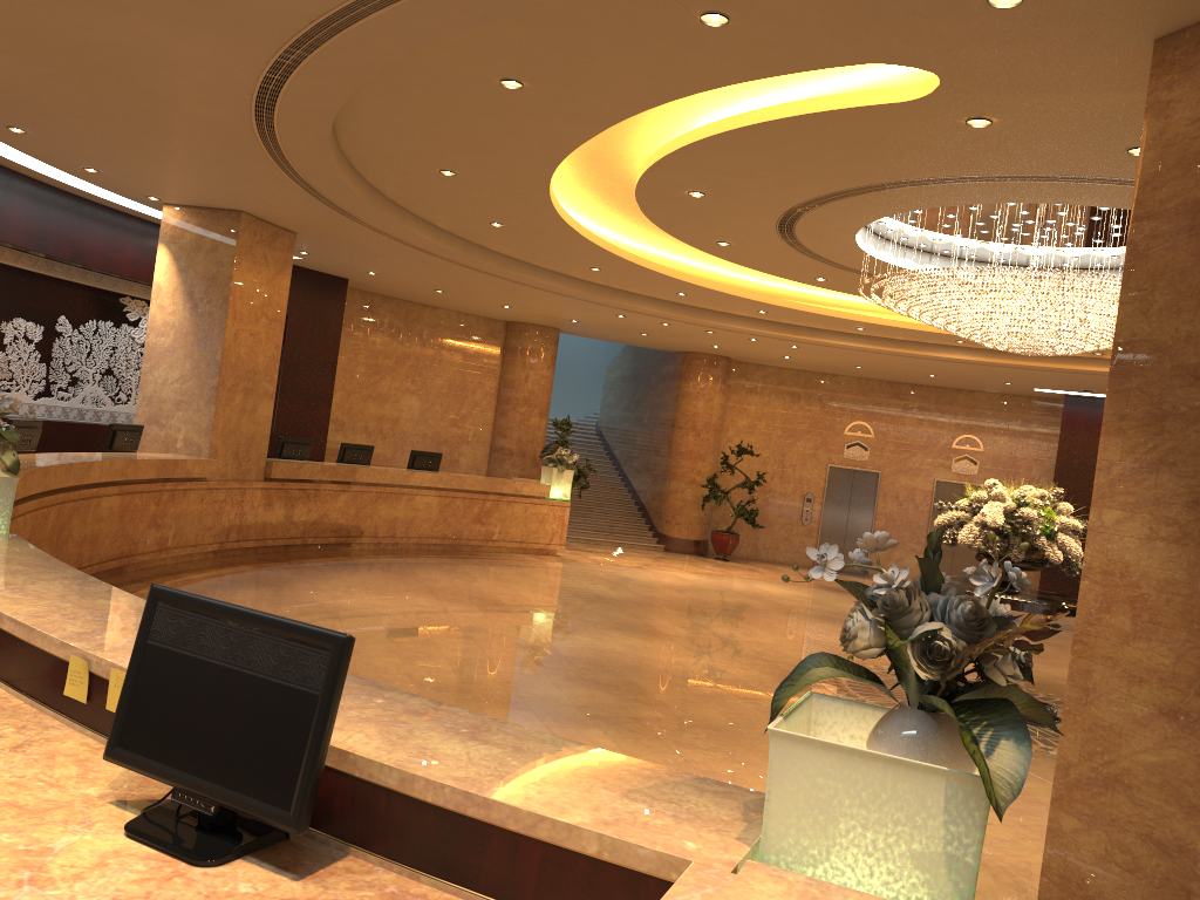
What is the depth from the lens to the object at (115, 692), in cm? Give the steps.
Edges: (118, 668), (110, 711)
Physical size across the line of sight ≈ 11.3 cm
Size in pixels = sqrt((118 - 110)^2 + (711 - 668)^2) = 44 px
Focal length ≈ 1040 px
Depth = focal length * physical size / size in pixels = 1040 * 11.3 / 44 = 267.1 cm
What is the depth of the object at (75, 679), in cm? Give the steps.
Edges: (81, 658), (74, 699)
Physical size across the line of sight ≈ 11.2 cm
Size in pixels = sqrt((81 - 74)^2 + (699 - 658)^2) = 42 px
Depth = focal length * physical size / size in pixels = 1040 * 11.2 / 42 = 277.3 cm
